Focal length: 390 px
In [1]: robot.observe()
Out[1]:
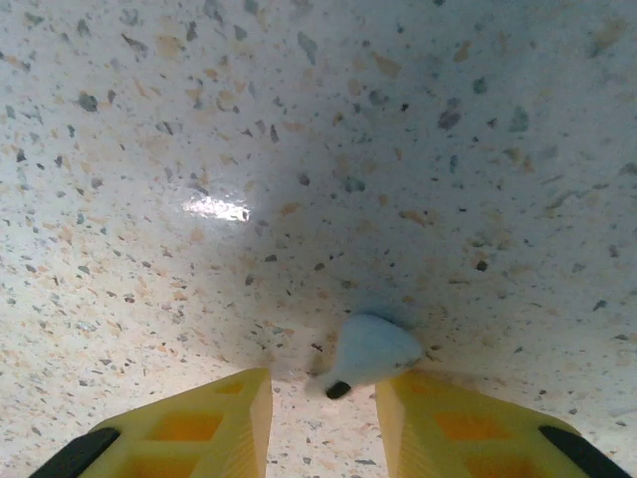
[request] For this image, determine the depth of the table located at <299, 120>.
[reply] Roughly 6.3 cm.
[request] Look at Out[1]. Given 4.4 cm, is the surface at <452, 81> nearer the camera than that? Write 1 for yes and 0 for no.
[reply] 0
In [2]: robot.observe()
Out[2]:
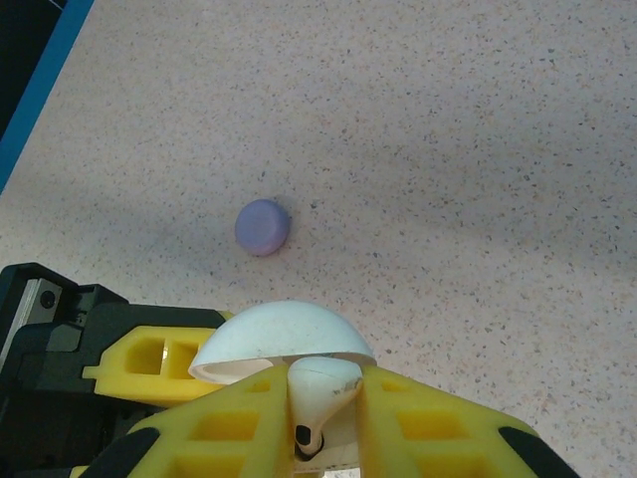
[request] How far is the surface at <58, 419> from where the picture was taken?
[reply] Close to 11.4 cm.
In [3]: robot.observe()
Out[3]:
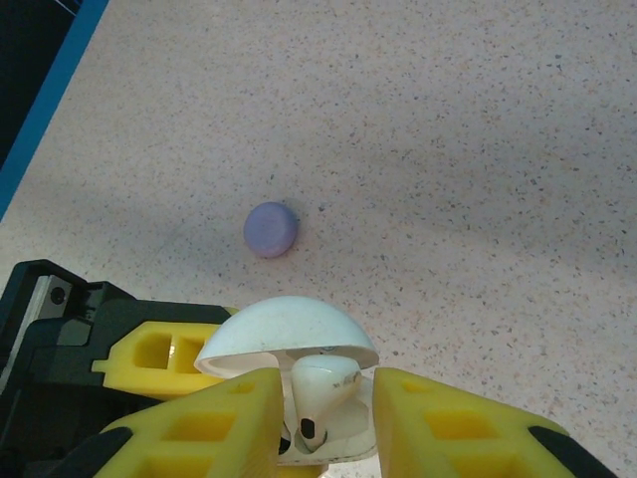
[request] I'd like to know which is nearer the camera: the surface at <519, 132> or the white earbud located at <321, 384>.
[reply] I'd say the white earbud located at <321, 384>.
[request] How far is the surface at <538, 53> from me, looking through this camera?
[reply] Roughly 30.7 cm.
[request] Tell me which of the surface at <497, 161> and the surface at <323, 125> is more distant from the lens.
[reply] The surface at <323, 125> sits farther back.
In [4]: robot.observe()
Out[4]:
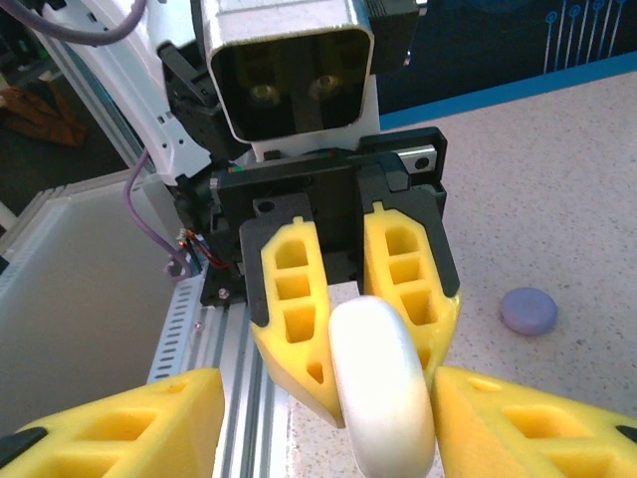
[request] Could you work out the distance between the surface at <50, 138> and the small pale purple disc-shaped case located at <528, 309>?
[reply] Just about 228.9 cm.
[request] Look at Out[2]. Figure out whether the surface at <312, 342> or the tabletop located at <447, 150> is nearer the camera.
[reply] The surface at <312, 342> is in front.
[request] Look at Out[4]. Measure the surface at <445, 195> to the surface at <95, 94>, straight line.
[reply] 66.6 cm or so.
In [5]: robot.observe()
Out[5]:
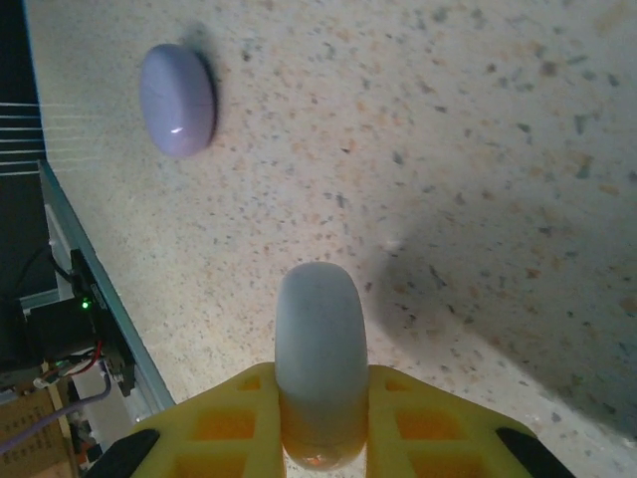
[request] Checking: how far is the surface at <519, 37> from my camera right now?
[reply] It's 7.9 cm away.
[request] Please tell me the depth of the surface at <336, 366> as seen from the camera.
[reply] It's roughly 7.7 cm from the lens.
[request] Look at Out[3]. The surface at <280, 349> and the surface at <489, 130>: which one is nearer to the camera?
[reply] The surface at <280, 349>, by the look of it.
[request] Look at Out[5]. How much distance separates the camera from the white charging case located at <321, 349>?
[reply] I'd estimate 7.7 cm.
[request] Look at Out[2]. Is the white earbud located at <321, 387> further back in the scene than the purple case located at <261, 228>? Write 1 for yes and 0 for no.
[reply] 0
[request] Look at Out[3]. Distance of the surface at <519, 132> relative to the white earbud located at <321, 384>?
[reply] Close to 28.4 cm.
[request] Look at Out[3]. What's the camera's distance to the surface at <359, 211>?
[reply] Approximately 33.1 cm.
